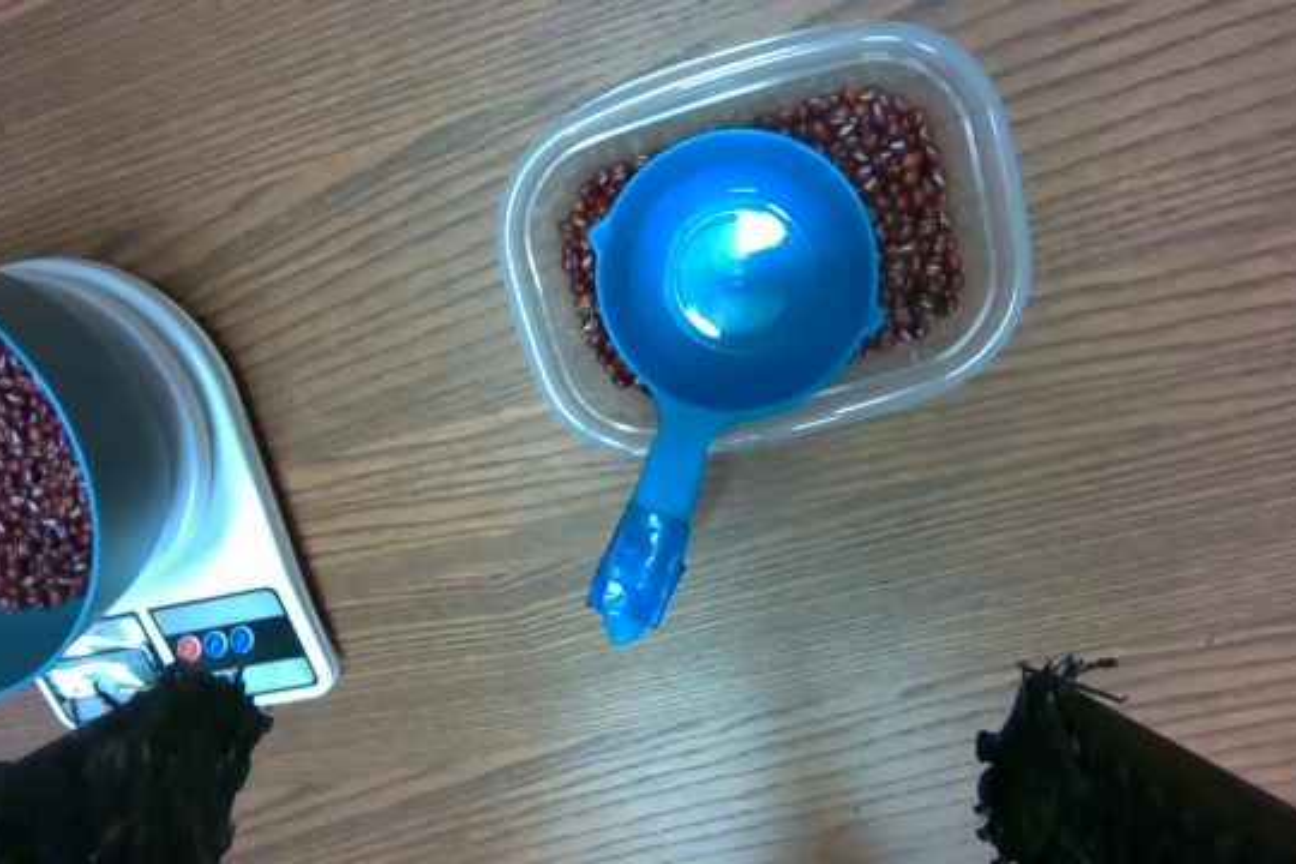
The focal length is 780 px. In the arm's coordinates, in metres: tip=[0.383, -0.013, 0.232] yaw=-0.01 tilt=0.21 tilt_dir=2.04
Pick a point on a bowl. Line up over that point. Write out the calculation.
Bowl: pixel (704, 94)
Spot straight below the gripper: (683, 420)
Offset right in the picture: about 0.003 m
Offset up in the picture: about 0.100 m
Picture right, in the arm's axes = (cos(yaw), sin(yaw)) = (cos(-0.01), sin(-0.01)) = (1.000, -0.010)
Picture up, in the arm's axes = (-sin(yaw), cos(yaw)) = (0.010, 1.000)
Move = offset right * picture right + offset up * picture up = 0.003 * (1.000, -0.010) + 0.100 * (0.010, 1.000) = (0.004, 0.100) m
Goal = tip + move = (0.383, -0.013) + (0.004, 0.100) = (0.387, 0.087) m
Distance to move = sqrt(0.004^2 + 0.100^2) = 0.100 m
Lined up to begin with (within 0.02 m)? 0.100 >= 0.02, so no
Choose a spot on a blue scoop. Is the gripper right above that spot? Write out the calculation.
Blue scoop: pixel (738, 248)
Spot straight below the gripper: (683, 420)
Offset right in the picture: about 0.015 m
Offset up in the picture: about 0.053 m
Picture right, in the arm's axes = (cos(yaw), sin(yaw)) = (cos(-0.01), sin(-0.01)) = (1.000, -0.010)
Picture up, in the arm's axes = (-sin(yaw), cos(yaw)) = (0.010, 1.000)
Move = offset right * picture right + offset up * picture up = 0.015 * (1.000, -0.010) + 0.053 * (0.010, 1.000) = (0.016, 0.053) m
Goal = tip + move = (0.383, -0.013) + (0.016, 0.053) = (0.399, 0.040) m
Distance to move = sqrt(0.016^2 + 0.053^2) = 0.055 m
Lined up (within 0.02 m)? 0.055 >= 0.02, so no
